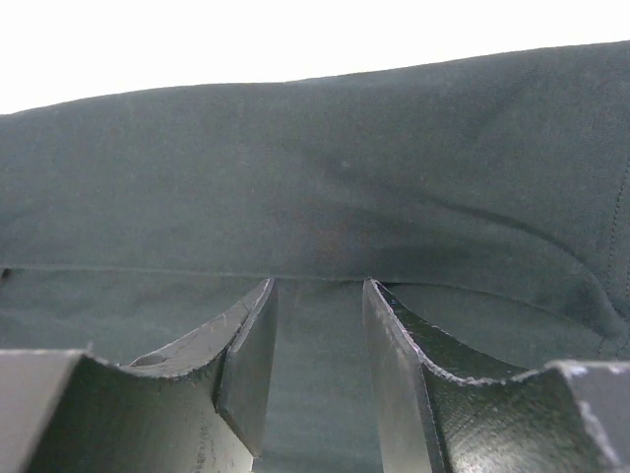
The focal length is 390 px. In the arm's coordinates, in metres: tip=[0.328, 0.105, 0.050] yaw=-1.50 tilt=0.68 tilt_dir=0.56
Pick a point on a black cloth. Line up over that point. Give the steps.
Black cloth: pixel (465, 182)
Where the gripper would land: (348, 259)
Gap right in the picture ≈ 0.049 m
Gap up in the picture ≈ 0.038 m
Picture right, in the arm's axes = (cos(yaw), sin(yaw)) = (cos(-1.50), sin(-1.50)) = (0.071, -0.997)
Picture up, in the arm's axes = (-sin(yaw), cos(yaw)) = (0.997, 0.071)
Move = gap right · picture right + gap up · picture up = 0.049 · (0.071, -0.997) + 0.038 · (0.997, 0.071) = (0.041, -0.046) m
New position = tip + move = (0.328, 0.105) + (0.041, -0.046) = (0.369, 0.059) m
Distance to move = √(0.041² + (-0.046)²) = 0.062 m
Lined up to begin with (within 0.02 m)? 0.062 ≥ 0.02, so no
